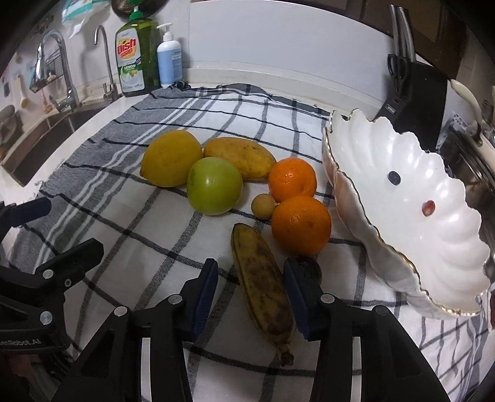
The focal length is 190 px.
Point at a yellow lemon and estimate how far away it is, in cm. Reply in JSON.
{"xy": [172, 158], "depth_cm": 15.1}
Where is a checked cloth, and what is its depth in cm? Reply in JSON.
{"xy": [130, 223], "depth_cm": 15.6}
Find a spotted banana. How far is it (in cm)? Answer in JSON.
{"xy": [263, 288], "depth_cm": 10.9}
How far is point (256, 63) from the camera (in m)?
0.362
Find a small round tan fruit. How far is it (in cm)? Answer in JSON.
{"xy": [263, 206], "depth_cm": 16.0}
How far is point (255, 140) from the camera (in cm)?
24.7
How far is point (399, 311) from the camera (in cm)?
12.1
